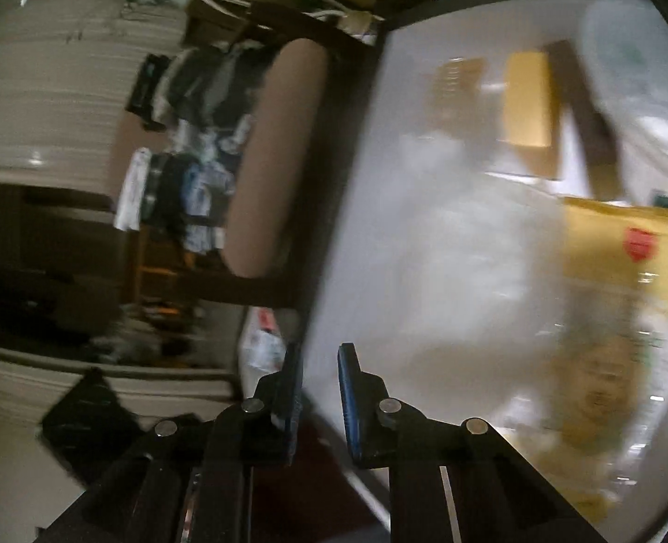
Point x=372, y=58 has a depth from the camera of 0.193m.
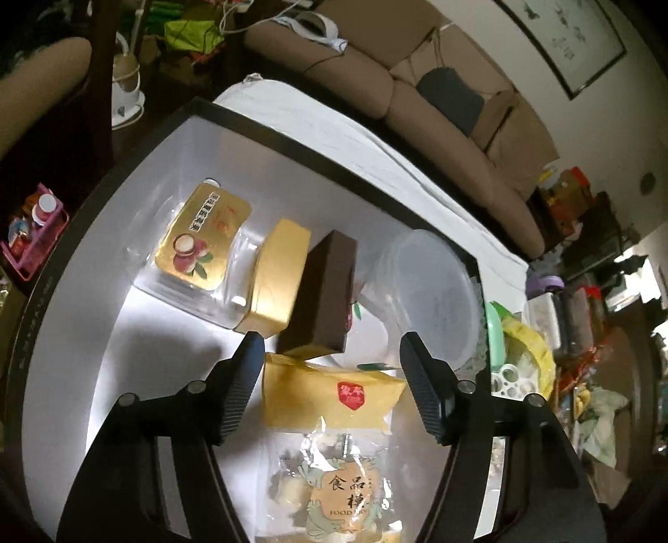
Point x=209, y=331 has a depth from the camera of 0.185m.
